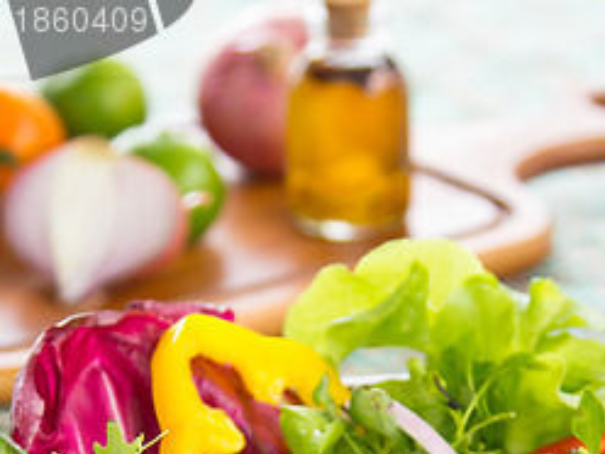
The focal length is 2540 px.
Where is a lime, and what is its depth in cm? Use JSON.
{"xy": [181, 172], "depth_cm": 104.0}
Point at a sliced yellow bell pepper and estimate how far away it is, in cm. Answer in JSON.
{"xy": [213, 423], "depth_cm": 75.3}
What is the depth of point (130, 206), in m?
1.011
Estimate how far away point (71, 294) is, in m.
1.009
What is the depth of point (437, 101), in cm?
134.2
